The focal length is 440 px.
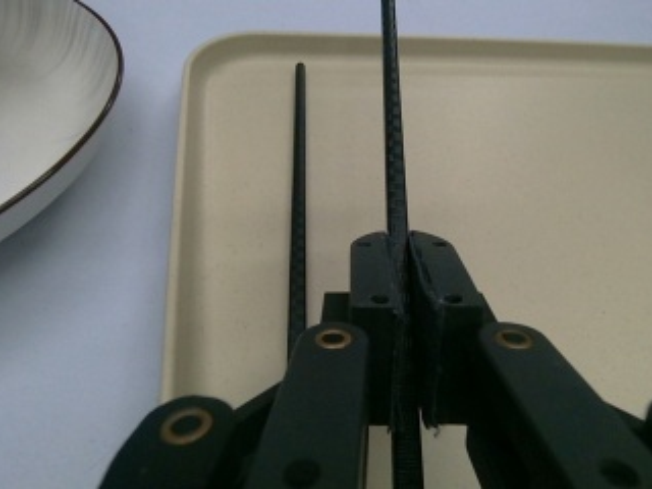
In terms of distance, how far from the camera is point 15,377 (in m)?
0.116

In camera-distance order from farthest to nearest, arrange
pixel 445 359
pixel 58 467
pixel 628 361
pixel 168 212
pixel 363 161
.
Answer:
pixel 363 161 > pixel 168 212 > pixel 628 361 > pixel 58 467 > pixel 445 359

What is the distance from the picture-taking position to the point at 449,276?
0.267ft

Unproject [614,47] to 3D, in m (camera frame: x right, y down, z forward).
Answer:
(0.171, -0.117, 0.251)

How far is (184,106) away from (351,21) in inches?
5.47

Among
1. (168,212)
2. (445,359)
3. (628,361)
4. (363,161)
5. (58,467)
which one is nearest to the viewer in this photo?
(445,359)

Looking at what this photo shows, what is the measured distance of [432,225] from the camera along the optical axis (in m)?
0.159

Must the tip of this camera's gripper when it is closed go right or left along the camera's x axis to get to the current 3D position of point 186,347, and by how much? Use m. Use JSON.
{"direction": "left", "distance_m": 0.053}

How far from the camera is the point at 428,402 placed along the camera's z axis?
78mm

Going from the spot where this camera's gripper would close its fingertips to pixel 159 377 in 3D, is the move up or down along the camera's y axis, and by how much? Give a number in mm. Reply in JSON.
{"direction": "down", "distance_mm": 28}

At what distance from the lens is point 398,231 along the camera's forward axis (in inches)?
3.89

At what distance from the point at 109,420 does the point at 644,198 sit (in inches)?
8.34

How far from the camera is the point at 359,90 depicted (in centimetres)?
21.1

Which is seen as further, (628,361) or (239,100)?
(239,100)

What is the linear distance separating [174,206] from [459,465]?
108 mm

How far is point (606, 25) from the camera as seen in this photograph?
301 millimetres

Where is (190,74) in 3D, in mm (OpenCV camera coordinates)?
(-57, -72, 189)

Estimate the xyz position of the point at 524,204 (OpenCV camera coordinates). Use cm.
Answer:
(7.9, -1.6, 17.1)

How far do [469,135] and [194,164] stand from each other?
0.391 feet

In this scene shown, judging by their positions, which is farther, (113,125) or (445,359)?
(113,125)

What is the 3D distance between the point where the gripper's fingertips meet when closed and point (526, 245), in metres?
0.072

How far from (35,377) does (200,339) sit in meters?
0.041

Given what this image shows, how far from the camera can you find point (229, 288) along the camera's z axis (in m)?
0.135

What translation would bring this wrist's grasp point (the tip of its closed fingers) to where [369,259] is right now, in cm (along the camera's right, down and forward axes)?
(-0.8, -0.4, -2.4)

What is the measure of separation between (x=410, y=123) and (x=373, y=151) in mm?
29

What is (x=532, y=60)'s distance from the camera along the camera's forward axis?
0.800ft
